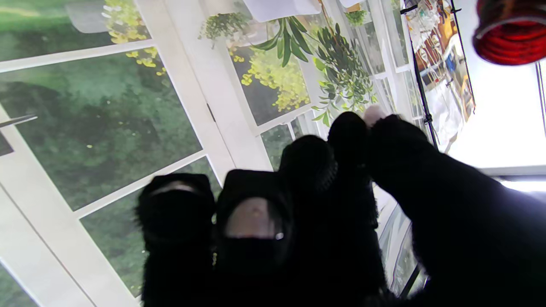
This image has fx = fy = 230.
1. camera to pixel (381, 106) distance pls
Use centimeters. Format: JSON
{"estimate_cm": 92.9}
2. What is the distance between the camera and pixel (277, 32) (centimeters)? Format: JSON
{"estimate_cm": 56.9}
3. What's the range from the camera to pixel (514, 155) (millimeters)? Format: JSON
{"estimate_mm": 2888}
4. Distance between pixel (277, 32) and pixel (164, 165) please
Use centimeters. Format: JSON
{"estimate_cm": 40.6}
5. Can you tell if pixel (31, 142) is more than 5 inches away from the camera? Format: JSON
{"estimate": true}
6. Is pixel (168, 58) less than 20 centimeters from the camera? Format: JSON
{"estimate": false}
